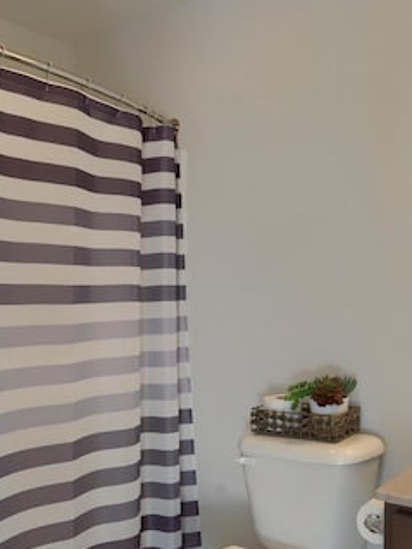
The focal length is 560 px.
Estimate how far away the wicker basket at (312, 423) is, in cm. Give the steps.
Opposite edges: (249, 424), (360, 423)
Real size ≈ 35.0 cm
Size in pixels = √((360 − 249)² + (424 − 423)²) = 111 px
Depth = focal length × real size ÷ size in pixels = 560 × 35.0 ÷ 111 = 176.6 cm
